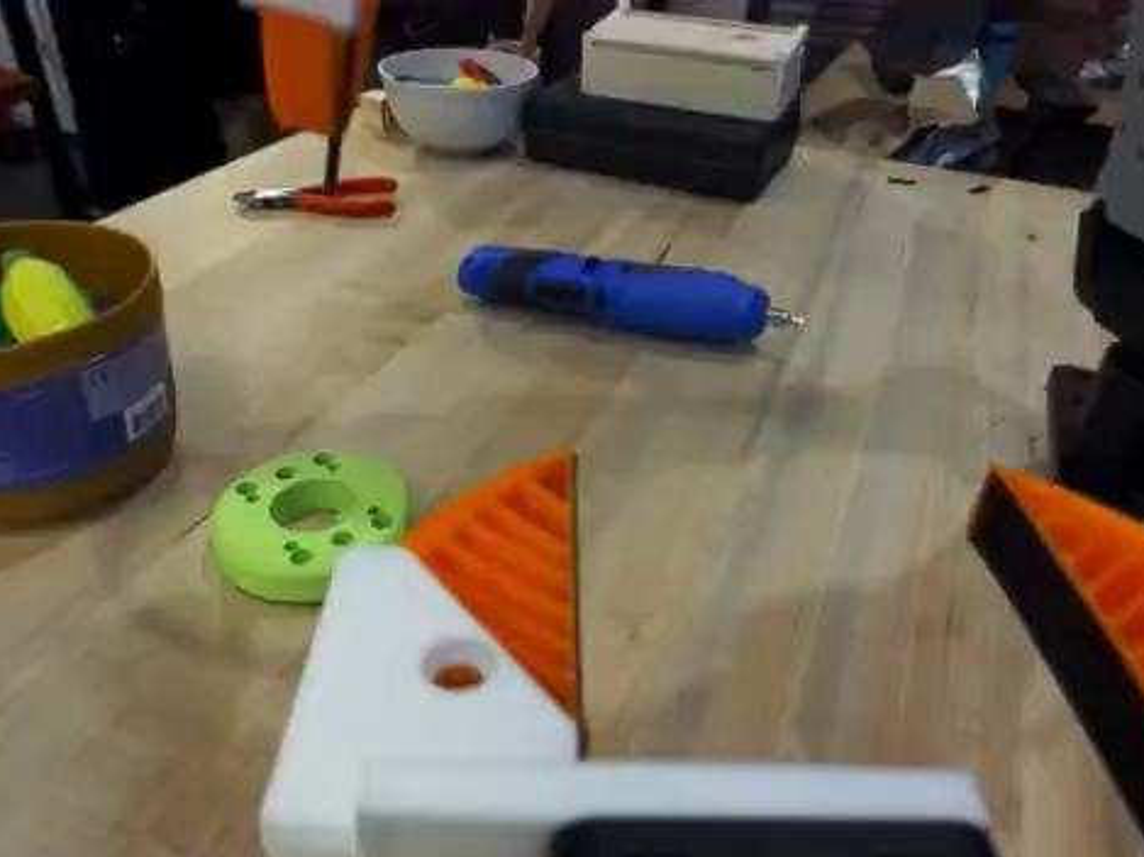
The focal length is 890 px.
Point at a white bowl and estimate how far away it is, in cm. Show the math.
Pixel: (459, 120)
Opposite edges: (389, 101), (523, 101)
Size in the image = 523 - 389 = 134 px
Real size: about 12.3 cm
Distance from the camera = focal length * real size / size in the image = 890 * 12.3 / 134 = 81.7 cm
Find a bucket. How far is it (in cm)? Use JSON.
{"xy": [25, 428], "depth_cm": 37.5}
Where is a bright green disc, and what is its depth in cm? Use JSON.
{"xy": [335, 489], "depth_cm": 41.9}
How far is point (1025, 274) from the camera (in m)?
0.70
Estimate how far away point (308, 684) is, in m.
0.12
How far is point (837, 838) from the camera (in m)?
0.10
